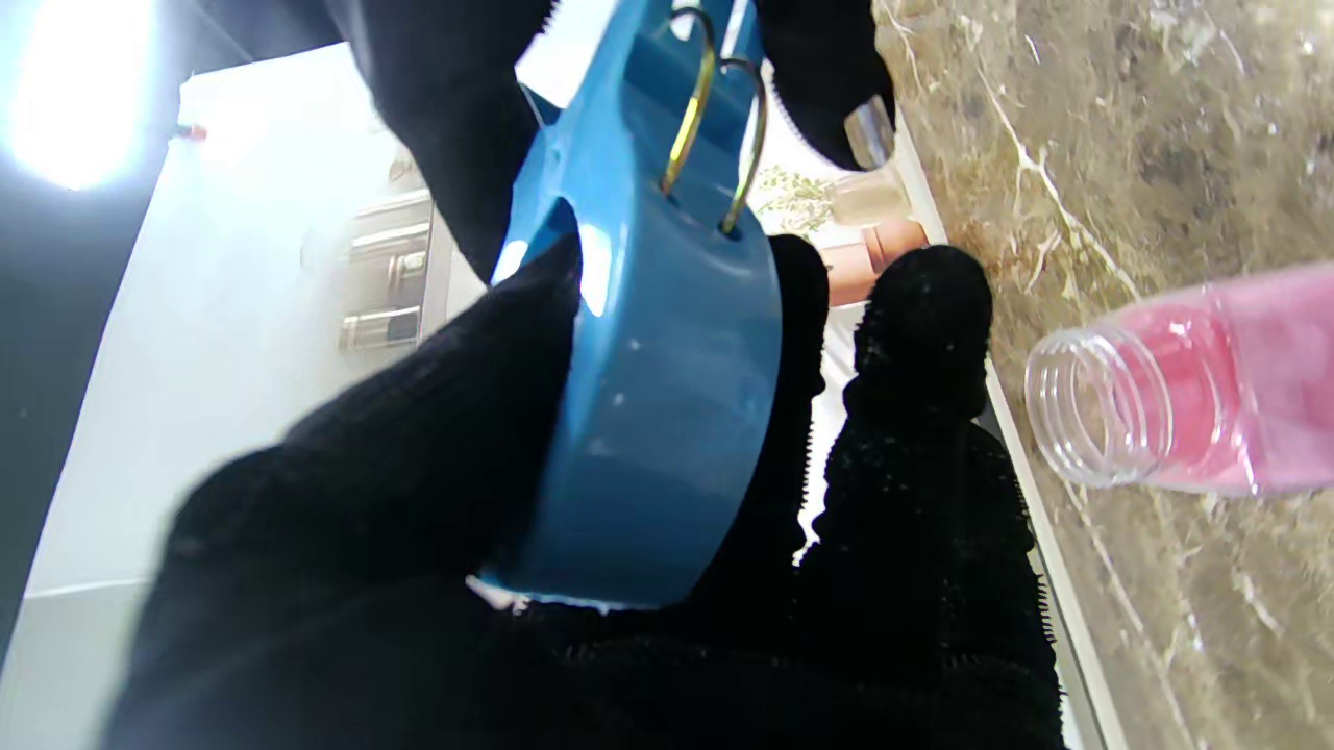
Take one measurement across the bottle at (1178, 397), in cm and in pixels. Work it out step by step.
Actual size ≈ 5.7 cm
Opposite edges: (1178, 290), (1178, 491)
Size in pixels = 491 - 290 = 201 px
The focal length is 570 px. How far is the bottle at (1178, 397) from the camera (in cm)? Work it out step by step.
Distance from the camera = focal length · actual size / size in pixels = 570 · 5.7 / 201 = 16.2 cm
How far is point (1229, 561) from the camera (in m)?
0.281
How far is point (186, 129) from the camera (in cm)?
101.8
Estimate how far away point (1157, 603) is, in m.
0.343
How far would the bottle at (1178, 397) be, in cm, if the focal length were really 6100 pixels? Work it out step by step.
Distance from the camera = focal length · actual size / size in pixels = 6100 · 5.7 / 201 = 173.0 cm
